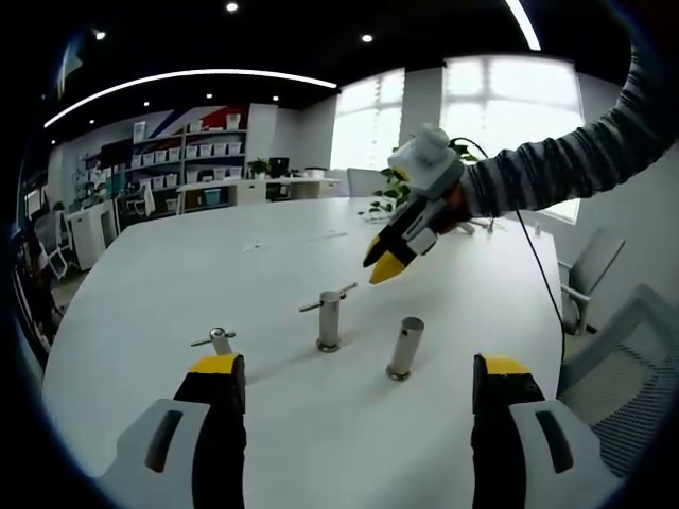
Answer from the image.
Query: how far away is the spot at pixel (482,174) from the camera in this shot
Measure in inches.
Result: 8.5 in
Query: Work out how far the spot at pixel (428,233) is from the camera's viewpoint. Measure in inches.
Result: 9.5 in
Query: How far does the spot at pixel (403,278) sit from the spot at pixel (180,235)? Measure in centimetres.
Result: 61.5 cm
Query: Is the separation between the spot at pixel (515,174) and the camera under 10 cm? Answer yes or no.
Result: no
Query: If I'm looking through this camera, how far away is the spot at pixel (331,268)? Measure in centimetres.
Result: 41.3 cm
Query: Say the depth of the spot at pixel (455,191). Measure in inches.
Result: 9.2 in
